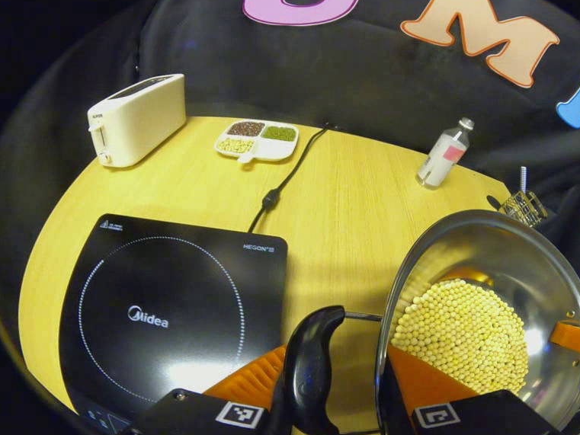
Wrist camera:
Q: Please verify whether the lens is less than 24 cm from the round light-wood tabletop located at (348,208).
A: no
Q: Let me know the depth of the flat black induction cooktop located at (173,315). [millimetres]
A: 195
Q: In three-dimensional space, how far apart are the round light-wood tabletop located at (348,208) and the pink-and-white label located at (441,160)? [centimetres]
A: 22.6
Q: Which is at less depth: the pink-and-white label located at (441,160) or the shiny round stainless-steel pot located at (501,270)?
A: shiny round stainless-steel pot
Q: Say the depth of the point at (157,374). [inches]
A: 6.0
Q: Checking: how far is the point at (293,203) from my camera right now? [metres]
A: 0.388
